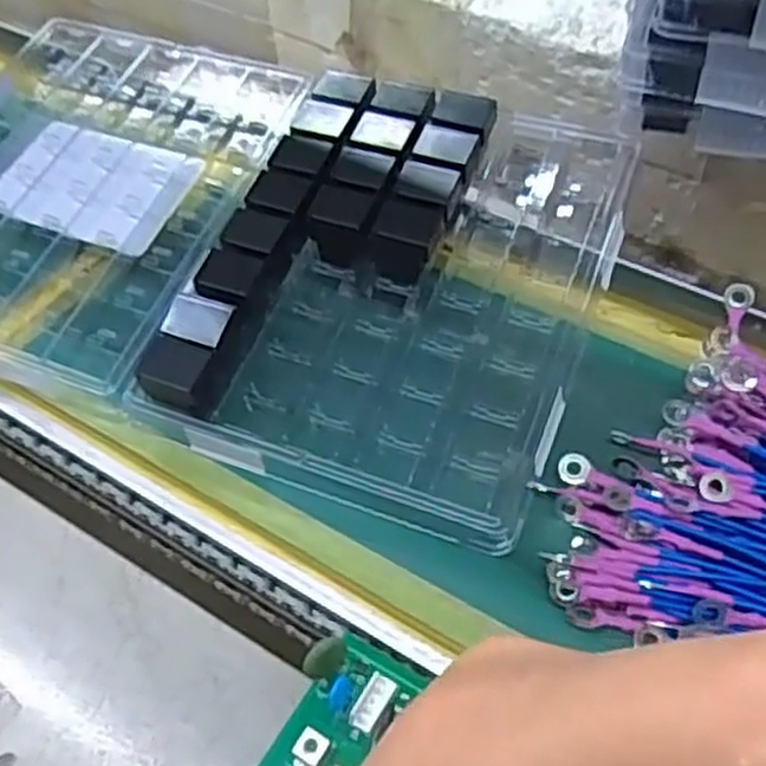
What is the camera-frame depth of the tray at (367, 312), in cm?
38.3
